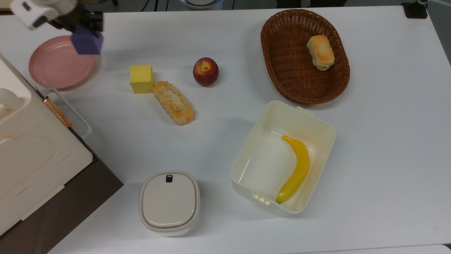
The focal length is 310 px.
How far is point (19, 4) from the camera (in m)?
0.62
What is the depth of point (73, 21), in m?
0.70
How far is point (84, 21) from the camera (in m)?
0.75
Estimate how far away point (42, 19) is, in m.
0.64
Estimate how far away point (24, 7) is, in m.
0.62
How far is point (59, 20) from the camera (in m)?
0.69
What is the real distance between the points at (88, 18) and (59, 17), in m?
0.07
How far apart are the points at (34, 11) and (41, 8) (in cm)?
1.6
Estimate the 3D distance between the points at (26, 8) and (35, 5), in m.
0.02
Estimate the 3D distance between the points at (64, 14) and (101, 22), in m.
0.09
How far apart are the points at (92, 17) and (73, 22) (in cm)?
5.0
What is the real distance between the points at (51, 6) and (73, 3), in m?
0.05
